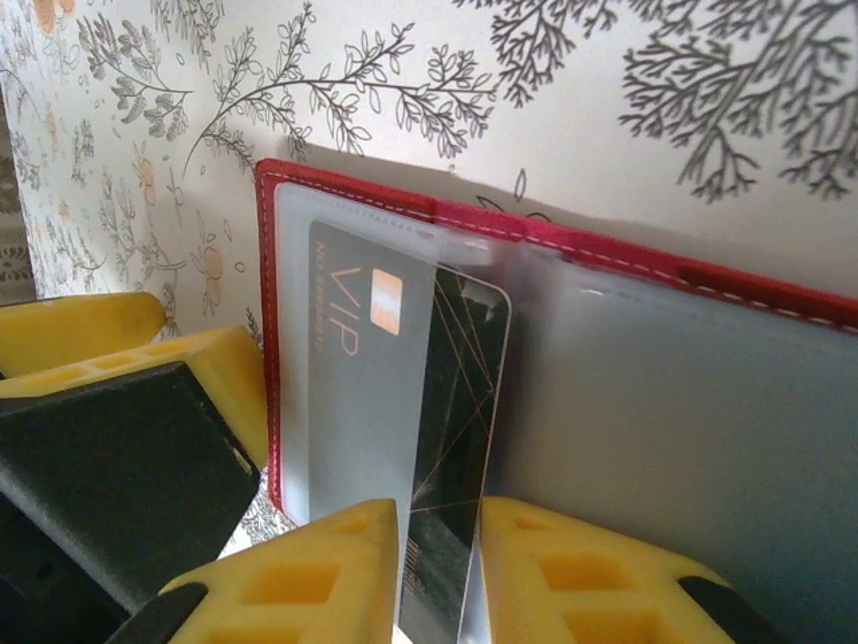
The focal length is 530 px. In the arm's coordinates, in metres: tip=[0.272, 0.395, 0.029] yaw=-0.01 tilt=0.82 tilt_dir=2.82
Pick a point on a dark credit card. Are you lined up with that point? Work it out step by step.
Dark credit card: at (402, 389)
Going straight down, the gripper lands at: (464, 506)
Gap right in the image ≈ -0.017 m
Gap up in the image ≈ 0.019 m
Image right, in the arm's axes = (cos(yaw), sin(yaw)) = (cos(-0.01), sin(-0.01)) = (1.000, -0.010)
Image up, in the arm's axes = (-sin(yaw), cos(yaw)) = (0.010, 1.000)
Move = gap right · image right + gap up · image up = -0.017 · (1.000, -0.010) + 0.019 · (0.010, 1.000) = (-0.017, 0.019) m
New position = tip + move = (0.272, 0.395) + (-0.017, 0.019) = (0.255, 0.414) m
Distance to move = √((-0.017)² + 0.019²) = 0.025 m
Lined up (within 0.02 m)? 0.025 ≥ 0.02, so no
